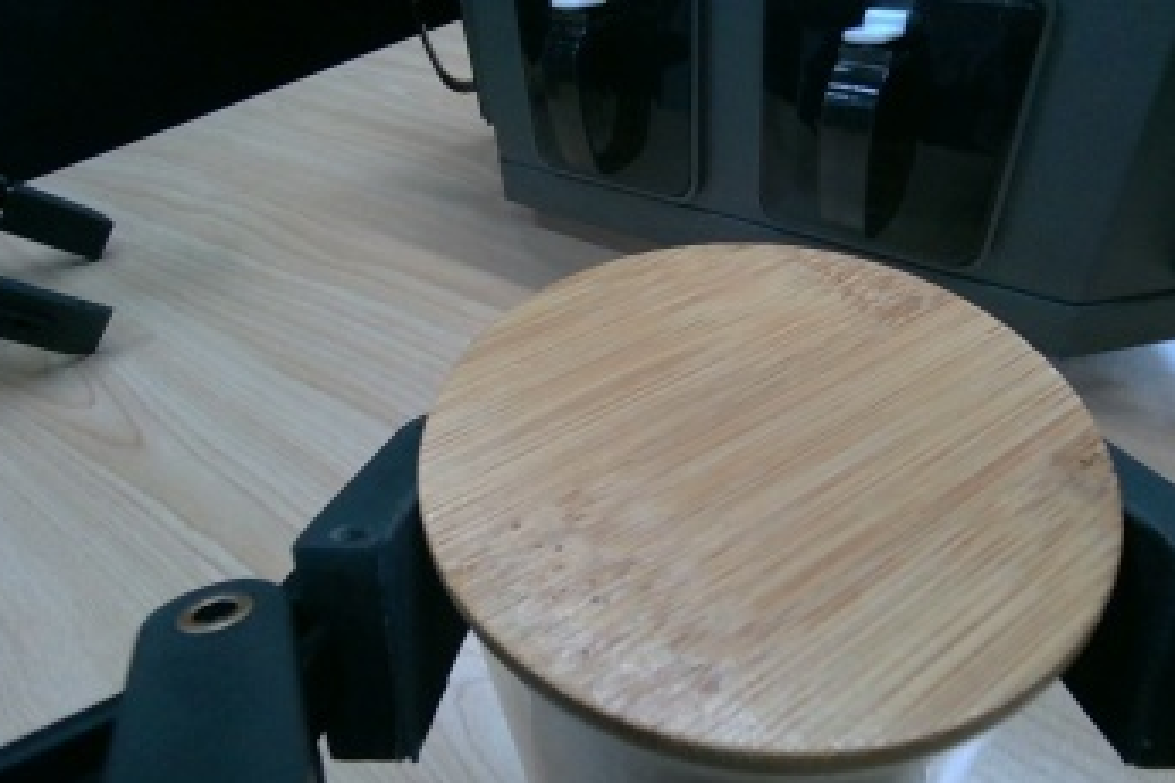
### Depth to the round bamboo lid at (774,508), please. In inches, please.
2.7 inches

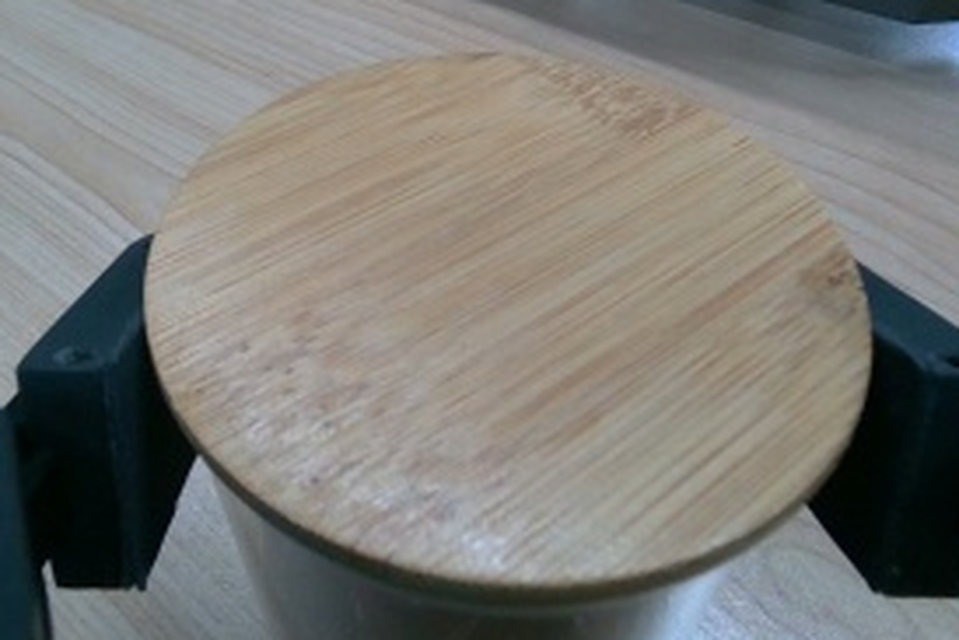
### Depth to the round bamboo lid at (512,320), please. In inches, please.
2.7 inches

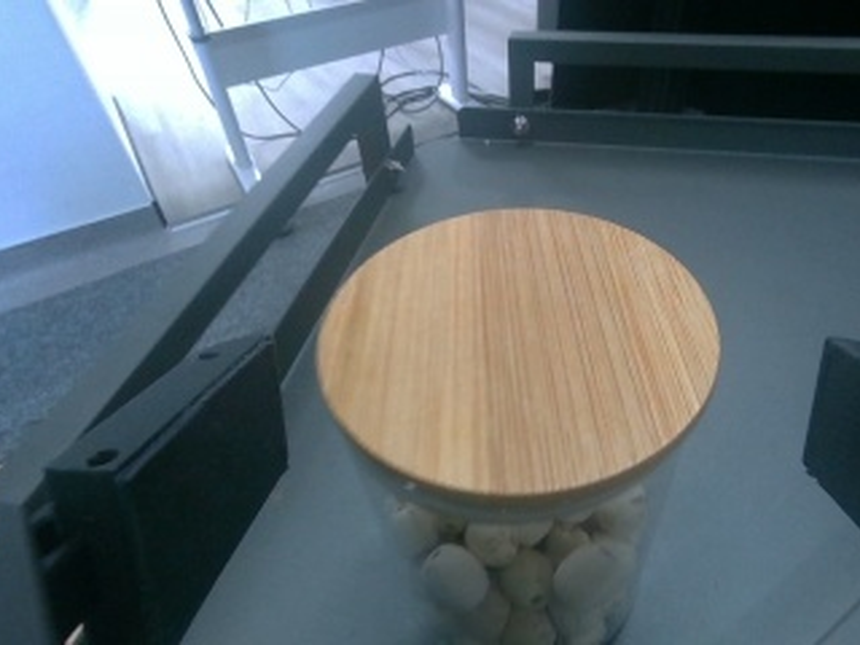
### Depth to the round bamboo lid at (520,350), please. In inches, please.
3.7 inches

